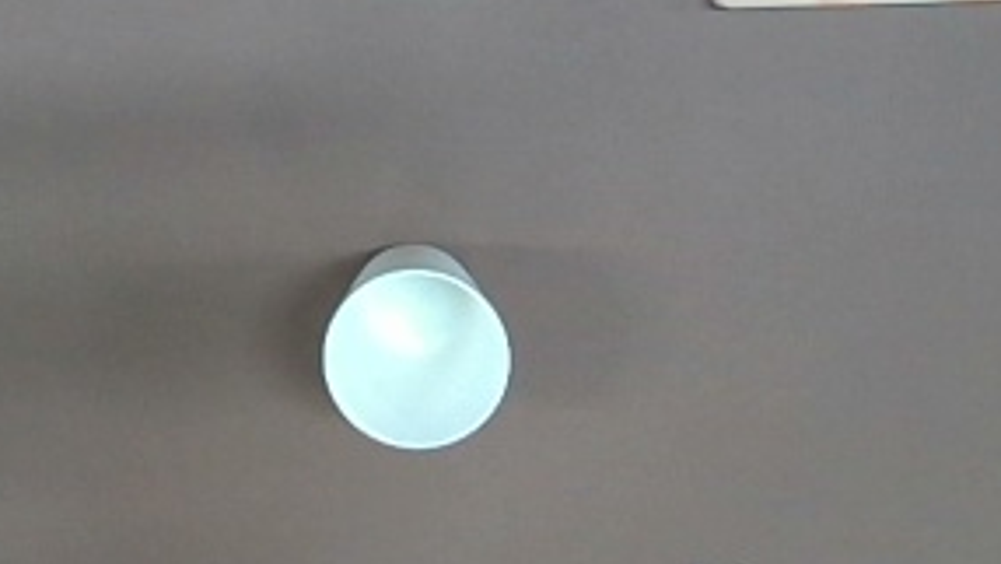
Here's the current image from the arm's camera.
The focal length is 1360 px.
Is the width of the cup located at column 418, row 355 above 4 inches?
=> No.
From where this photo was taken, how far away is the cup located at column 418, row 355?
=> Roughly 22.7 inches.
